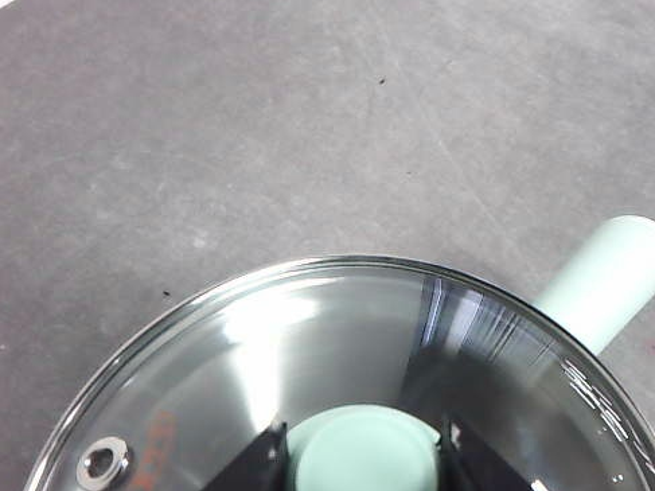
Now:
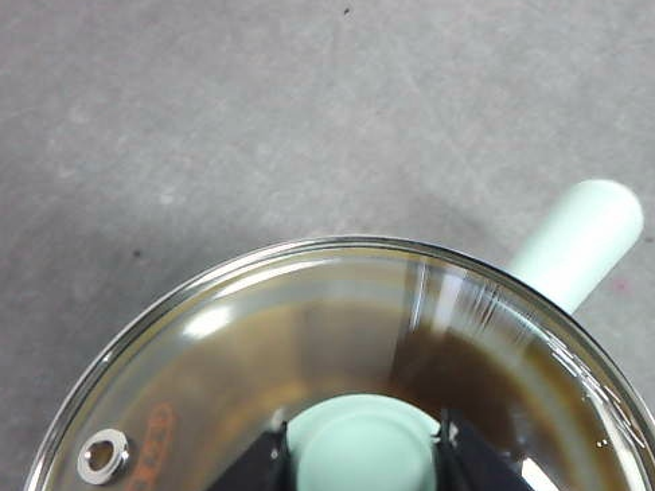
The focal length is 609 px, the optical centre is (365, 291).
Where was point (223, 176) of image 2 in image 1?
[256, 224]
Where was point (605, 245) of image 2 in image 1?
[646, 282]
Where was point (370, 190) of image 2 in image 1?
[400, 242]
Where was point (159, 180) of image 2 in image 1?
[193, 225]
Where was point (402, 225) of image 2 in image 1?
hidden
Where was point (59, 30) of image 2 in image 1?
[111, 87]
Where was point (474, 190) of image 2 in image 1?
[502, 247]
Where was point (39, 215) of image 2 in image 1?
[74, 253]
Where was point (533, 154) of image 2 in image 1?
[561, 215]
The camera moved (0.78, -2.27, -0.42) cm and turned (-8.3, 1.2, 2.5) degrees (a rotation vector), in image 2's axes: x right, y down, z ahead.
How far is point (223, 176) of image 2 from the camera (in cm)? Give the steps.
In image 1: (256, 224)
Lens distortion: small
With the camera's turn undone = (256, 224) rotated by (8.3, -1.2, -2.5) degrees = (235, 137)
Disparity in y = 137 - 176 = -39 px
Pixels from centre = 137 - 291 = -154 px
Depth = (focal length * move down - pixels from centre * move ahead) / disparity = (609 * (-2.27) - (-154) * (-0.42)) / (-39) = (-1382.43 - 64.68) / (-39) = -1447.11 / (-39) = 37.1 cm
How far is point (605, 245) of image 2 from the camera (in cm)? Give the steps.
In image 1: (646, 282)
Lens distortion: small
With the camera's turn undone = (646, 282) rotated by (8.3, -1.2, -2.5) degrees = (632, 181)
Disparity in y = 181 - 245 = -64 px
Pixels from centre = 181 - 291 = -110 px
Depth = (focal length * move down - pixels from centre * move ahead) / disparity = (609 * (-2.27) - (-110) * (-0.42)) / (-64) = (-1382.43 - 46.2) / (-64) = -1428.63 / (-64) = 22.3 cm
